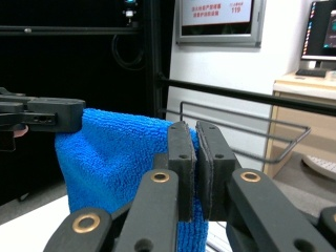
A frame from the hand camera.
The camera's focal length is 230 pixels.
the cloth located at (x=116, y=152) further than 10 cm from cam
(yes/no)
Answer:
yes
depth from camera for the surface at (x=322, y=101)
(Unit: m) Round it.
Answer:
1.14 m
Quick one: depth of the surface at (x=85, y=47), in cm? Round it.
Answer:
131 cm
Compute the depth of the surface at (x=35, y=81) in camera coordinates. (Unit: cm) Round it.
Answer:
118 cm
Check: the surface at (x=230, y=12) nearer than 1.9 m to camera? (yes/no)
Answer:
yes
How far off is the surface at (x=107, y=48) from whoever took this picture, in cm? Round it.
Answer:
142 cm
